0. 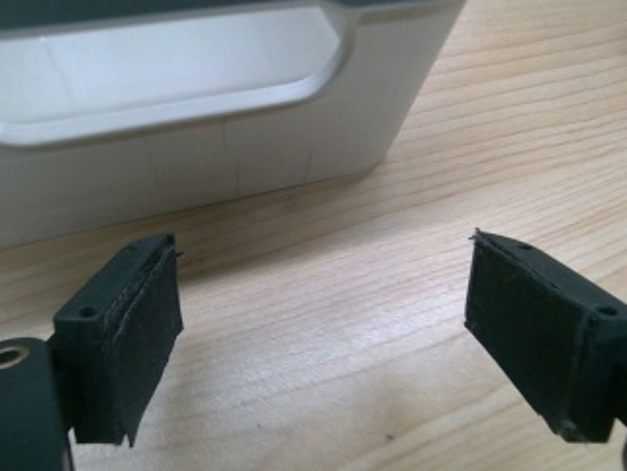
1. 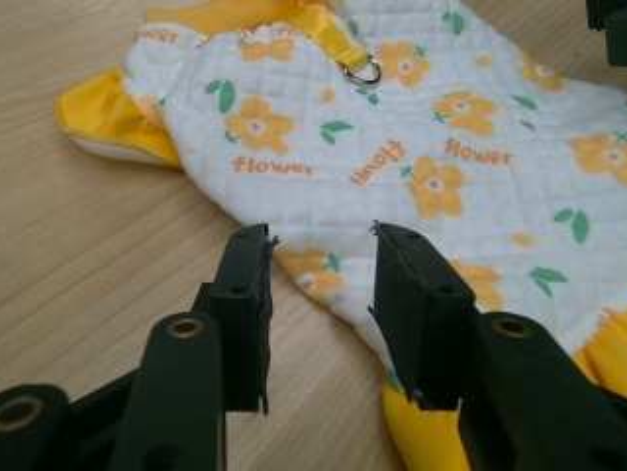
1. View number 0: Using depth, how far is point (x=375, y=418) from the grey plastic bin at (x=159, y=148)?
97 mm.
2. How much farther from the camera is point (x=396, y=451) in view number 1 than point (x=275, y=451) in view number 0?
21 mm.
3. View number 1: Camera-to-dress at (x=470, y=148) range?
189 mm.
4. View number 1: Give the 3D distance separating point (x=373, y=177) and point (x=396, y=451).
99 mm.
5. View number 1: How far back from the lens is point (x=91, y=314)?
145 mm.
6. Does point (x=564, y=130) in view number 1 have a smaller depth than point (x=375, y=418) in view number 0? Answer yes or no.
No.
